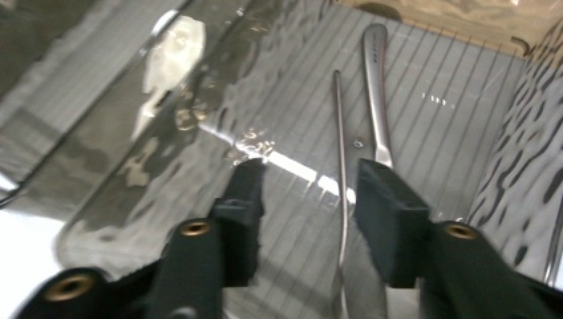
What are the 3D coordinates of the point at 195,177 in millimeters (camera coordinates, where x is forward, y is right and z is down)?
(196, -58, 12)

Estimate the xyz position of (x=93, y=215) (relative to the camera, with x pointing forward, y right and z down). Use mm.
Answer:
(195, -127, 38)

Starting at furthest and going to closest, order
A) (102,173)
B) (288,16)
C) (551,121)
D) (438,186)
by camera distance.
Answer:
(288,16), (102,173), (438,186), (551,121)

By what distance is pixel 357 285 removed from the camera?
0.522ft

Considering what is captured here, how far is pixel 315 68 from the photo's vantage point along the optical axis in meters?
0.217

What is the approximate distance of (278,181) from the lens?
0.187 metres

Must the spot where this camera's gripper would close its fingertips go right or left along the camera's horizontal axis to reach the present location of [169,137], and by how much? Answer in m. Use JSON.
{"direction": "left", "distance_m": 0.090}

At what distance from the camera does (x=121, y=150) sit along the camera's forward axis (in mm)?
211

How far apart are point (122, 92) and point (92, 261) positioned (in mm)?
129

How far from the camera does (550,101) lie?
141 millimetres

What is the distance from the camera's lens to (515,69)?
199 mm

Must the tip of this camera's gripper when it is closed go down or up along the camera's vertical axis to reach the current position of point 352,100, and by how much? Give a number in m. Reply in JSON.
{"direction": "up", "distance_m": 0.048}

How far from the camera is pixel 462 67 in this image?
205 millimetres

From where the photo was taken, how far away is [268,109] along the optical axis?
0.208 meters

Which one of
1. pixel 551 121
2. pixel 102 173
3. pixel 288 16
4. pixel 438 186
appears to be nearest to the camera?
pixel 551 121

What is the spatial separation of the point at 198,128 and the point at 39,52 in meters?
0.160

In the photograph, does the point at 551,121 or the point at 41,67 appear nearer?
the point at 551,121

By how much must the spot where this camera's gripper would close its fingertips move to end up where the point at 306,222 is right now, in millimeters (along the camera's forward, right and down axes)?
(63, 6, 32)

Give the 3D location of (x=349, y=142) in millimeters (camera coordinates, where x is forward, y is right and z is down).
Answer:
(192, 46, -11)

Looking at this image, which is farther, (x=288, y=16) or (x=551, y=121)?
(x=288, y=16)

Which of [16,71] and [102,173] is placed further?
[16,71]

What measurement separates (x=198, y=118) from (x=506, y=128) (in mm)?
203

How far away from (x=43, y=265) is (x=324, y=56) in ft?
0.791

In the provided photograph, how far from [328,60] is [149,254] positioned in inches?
7.20

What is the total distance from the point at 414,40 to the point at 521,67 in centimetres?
7.3

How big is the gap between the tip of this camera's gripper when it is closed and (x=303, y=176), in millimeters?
75

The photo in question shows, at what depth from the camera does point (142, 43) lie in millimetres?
250
